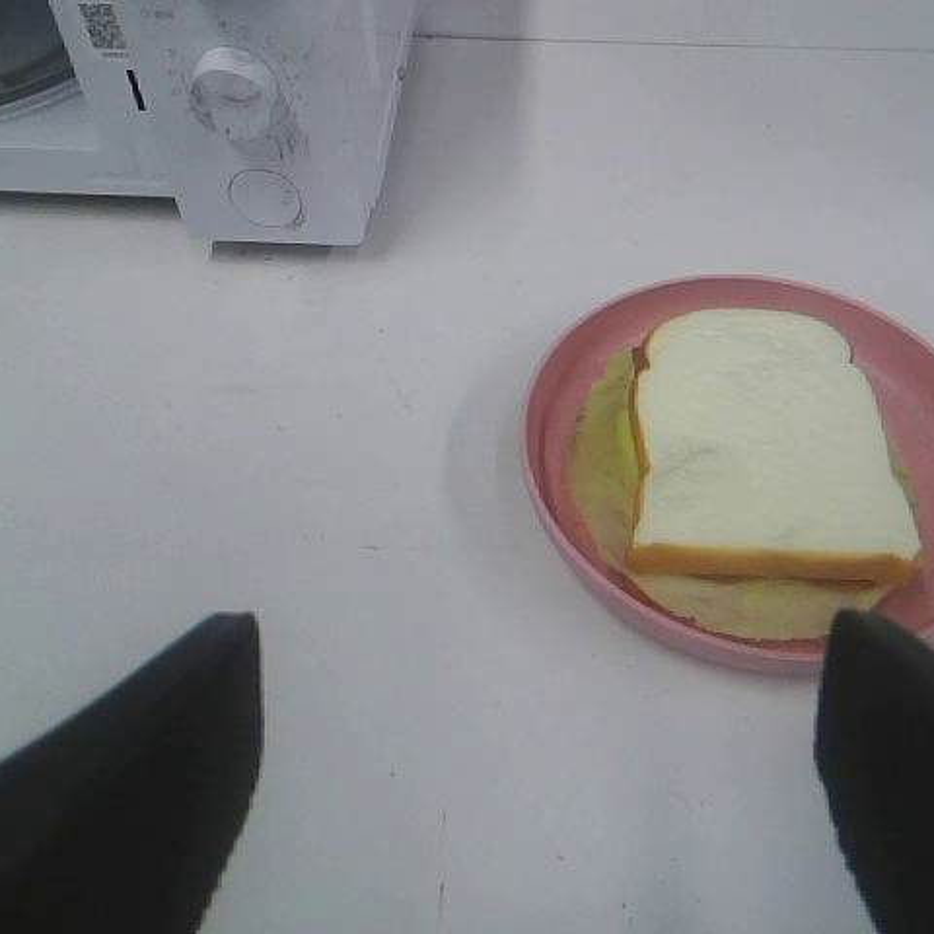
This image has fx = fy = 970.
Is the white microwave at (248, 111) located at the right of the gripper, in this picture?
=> no
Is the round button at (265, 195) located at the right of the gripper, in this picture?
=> no
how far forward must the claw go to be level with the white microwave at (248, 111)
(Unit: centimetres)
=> ~36.1 centimetres
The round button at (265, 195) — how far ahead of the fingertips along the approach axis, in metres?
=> ~0.405 metres
